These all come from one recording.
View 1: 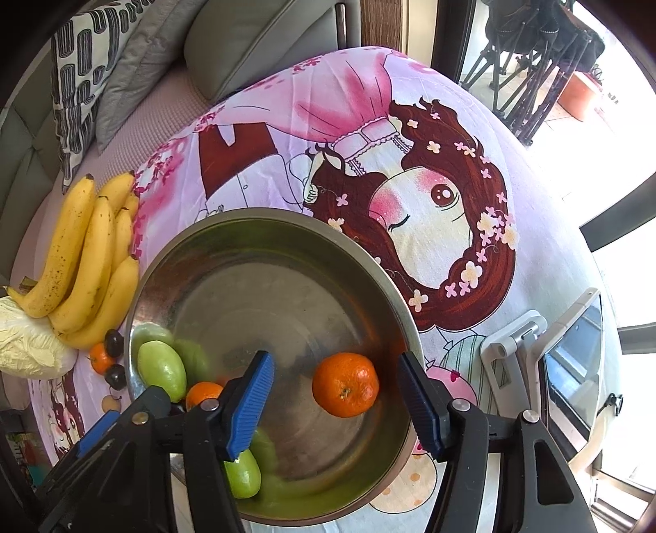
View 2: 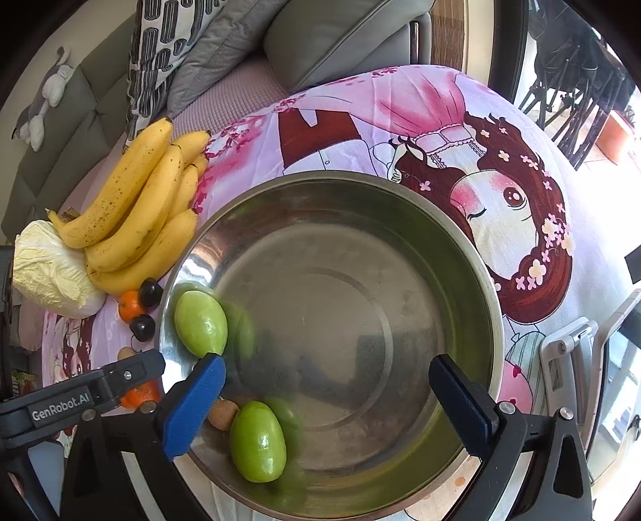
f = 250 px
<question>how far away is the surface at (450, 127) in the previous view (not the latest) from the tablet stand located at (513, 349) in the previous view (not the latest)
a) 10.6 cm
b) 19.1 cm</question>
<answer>b</answer>
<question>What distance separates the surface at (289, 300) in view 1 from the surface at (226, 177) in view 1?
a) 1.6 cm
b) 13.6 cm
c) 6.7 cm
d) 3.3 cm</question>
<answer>b</answer>
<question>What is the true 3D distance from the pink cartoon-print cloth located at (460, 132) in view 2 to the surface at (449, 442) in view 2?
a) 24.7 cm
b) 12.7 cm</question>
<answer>a</answer>
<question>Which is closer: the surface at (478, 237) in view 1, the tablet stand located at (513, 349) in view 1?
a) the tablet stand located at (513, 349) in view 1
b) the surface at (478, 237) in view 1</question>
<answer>a</answer>
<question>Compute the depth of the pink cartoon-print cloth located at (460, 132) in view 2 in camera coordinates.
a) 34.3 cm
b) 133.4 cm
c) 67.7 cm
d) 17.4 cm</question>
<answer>d</answer>
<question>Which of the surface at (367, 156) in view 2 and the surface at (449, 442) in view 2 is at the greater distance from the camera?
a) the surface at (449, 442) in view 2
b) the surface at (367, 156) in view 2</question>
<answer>b</answer>
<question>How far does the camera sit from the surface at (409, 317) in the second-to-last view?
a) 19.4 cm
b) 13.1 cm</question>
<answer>b</answer>
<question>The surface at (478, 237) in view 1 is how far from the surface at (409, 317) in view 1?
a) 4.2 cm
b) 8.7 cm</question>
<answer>b</answer>
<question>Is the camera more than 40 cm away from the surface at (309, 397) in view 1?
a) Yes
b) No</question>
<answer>b</answer>
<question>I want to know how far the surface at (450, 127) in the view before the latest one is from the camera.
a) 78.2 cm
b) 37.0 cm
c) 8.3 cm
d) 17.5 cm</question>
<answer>d</answer>
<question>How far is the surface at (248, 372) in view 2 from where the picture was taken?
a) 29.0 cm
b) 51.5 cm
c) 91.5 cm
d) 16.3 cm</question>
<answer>d</answer>
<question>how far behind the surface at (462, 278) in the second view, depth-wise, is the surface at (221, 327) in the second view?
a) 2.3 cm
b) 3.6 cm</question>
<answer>b</answer>
